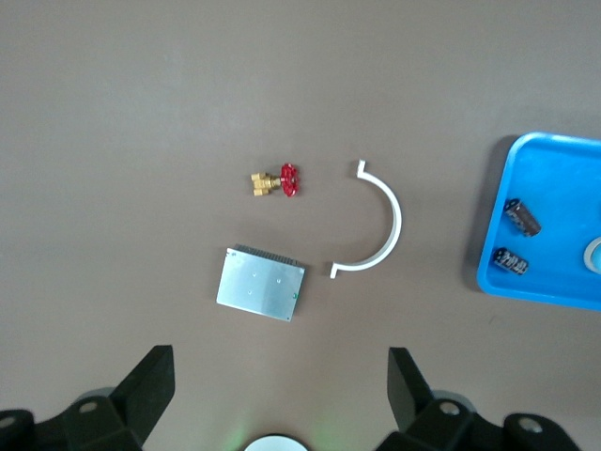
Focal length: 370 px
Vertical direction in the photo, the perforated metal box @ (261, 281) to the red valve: up.
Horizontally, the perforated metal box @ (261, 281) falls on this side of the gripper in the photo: left
